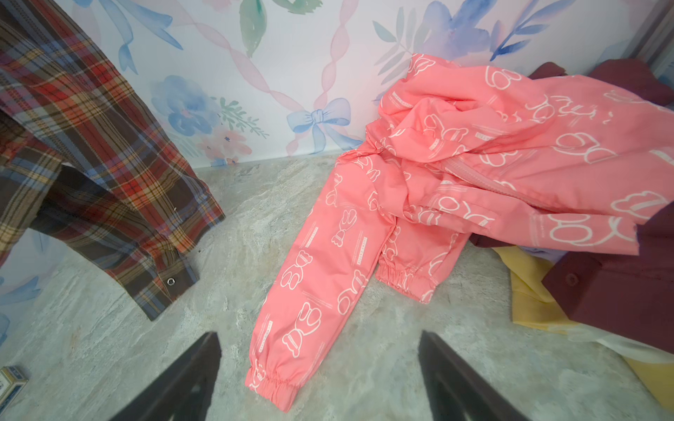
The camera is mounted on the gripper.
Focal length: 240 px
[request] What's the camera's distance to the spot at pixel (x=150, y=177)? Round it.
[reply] 32 cm
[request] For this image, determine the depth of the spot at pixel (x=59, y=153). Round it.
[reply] 26 cm
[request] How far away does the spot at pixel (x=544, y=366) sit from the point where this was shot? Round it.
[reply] 27 cm
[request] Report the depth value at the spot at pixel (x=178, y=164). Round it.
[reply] 36 cm
